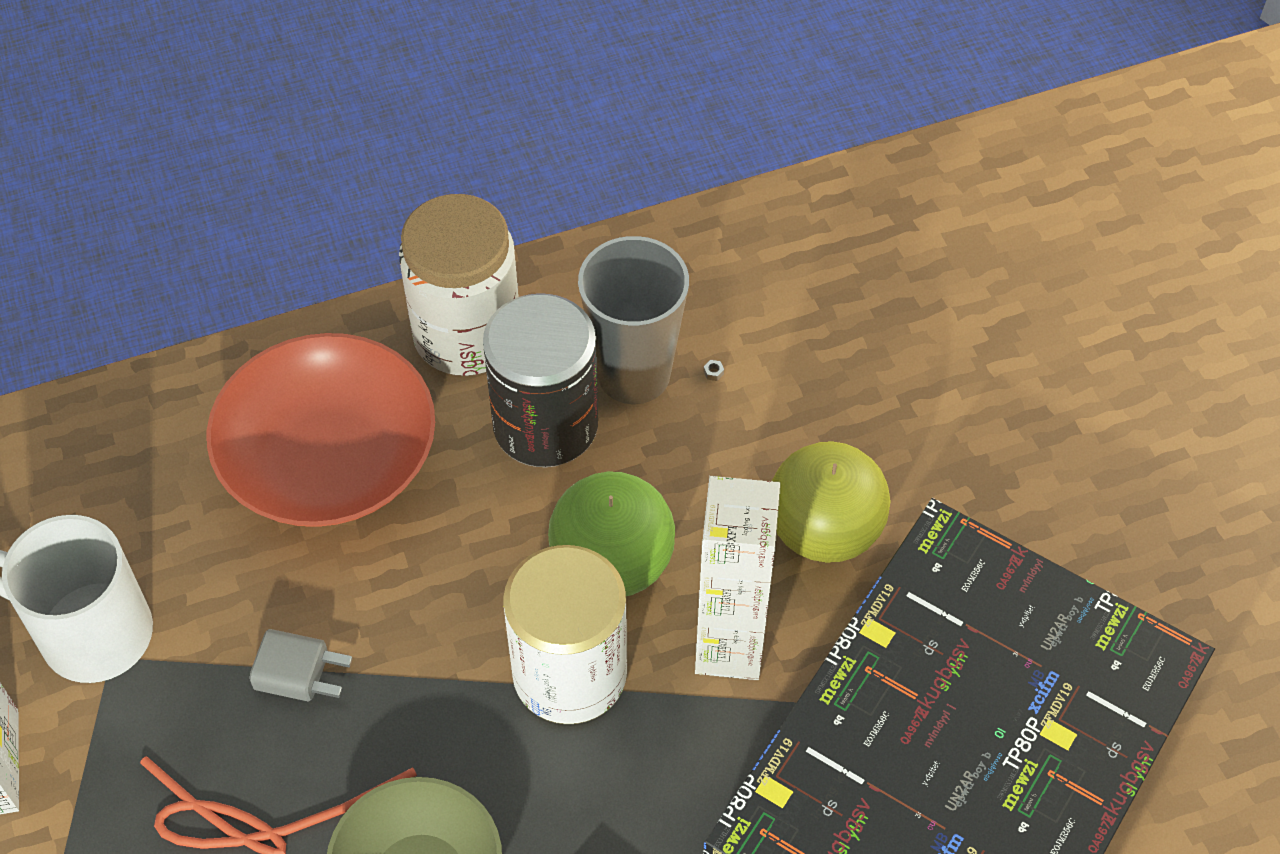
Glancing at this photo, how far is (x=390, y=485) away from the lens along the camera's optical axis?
132.7cm

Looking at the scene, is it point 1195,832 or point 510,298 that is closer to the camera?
point 1195,832

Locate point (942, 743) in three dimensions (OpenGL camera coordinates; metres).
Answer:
(0.184, -0.193, -1.186)

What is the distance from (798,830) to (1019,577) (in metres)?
0.226

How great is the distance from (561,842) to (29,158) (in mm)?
1480

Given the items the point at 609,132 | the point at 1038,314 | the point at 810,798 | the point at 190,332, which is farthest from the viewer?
the point at 609,132

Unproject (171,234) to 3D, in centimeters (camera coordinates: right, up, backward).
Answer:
(-55.6, 22.8, -231.0)

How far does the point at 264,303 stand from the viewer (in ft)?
7.401

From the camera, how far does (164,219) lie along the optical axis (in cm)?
232.2

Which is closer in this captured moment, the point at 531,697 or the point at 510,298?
the point at 531,697

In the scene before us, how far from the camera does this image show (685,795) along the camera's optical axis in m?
1.221

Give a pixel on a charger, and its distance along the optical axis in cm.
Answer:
[294,666], 124.3 cm

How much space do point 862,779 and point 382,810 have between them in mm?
294

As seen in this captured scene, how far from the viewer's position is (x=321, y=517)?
1.313 metres

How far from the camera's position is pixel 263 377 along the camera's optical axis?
1363 mm

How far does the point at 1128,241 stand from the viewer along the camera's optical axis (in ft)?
4.783

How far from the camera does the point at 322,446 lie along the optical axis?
135.6 cm

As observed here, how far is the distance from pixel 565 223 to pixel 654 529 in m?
1.118
